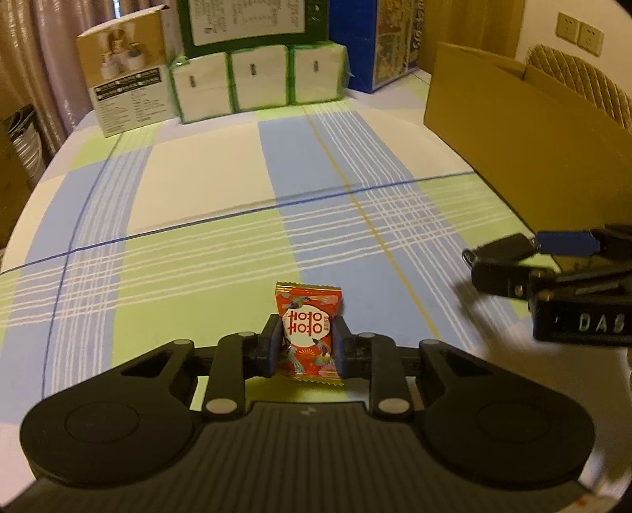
Input: What is the distance between point column 135, row 267 and point column 407, row 139, measured point to point? In centimeters, please. Use a full sentence.
Output: Taking depth into account, point column 135, row 267 and point column 407, row 139 are 33.9 cm apart.
Input: depth of point column 271, row 423
In centimeters, please. Use a full sentence.
Output: The estimated depth of point column 271, row 423 from the camera is 5.6 cm.
Input: camera to point column 260, row 367 distance pls
In centimeters, please. Use a full sentence.
Output: Judging by eye, point column 260, row 367 is 10.3 cm from the camera.
Input: I want the one farther from the camera, point column 331, row 399 or point column 407, row 139. Use a full sentence.
Output: Comparing point column 331, row 399 with point column 407, row 139, the object at greater depth is point column 407, row 139.
